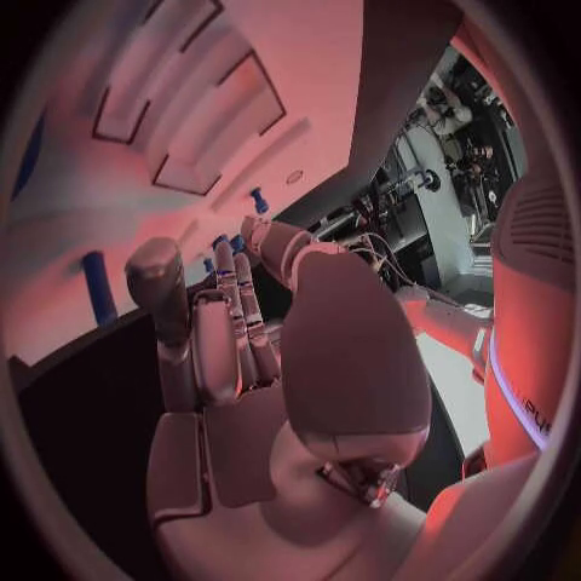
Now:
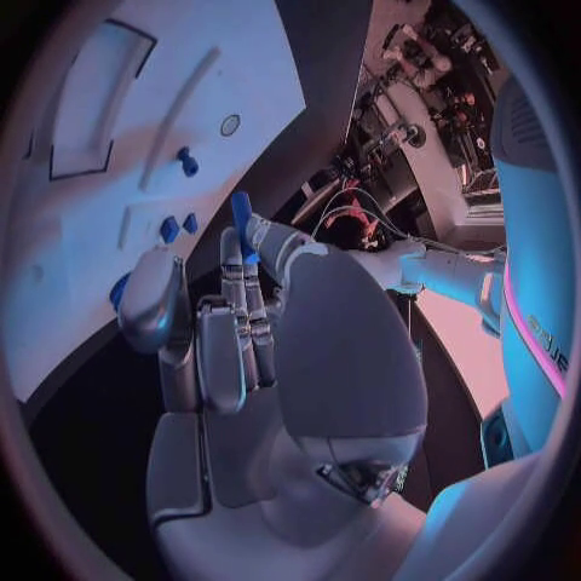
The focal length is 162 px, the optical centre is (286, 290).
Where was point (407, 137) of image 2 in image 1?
[422, 183]
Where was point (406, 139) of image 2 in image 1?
[421, 185]
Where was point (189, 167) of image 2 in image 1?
[262, 208]
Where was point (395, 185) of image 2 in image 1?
[406, 228]
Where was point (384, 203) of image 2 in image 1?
[394, 245]
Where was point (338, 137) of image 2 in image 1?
[364, 182]
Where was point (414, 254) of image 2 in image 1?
[418, 301]
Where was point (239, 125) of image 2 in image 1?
[300, 177]
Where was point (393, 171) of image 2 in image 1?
[406, 214]
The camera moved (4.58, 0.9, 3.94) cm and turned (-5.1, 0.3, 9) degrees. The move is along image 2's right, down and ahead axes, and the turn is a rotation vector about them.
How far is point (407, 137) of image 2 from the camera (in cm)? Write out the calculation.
Same point in image 1: (422, 183)
Lens distortion: too large to triangulate
Estimated depth ~ 90.1 cm
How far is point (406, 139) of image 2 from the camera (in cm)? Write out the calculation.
Same point in image 1: (421, 185)
Lens distortion: too large to triangulate
Estimated depth ~ 93.0 cm
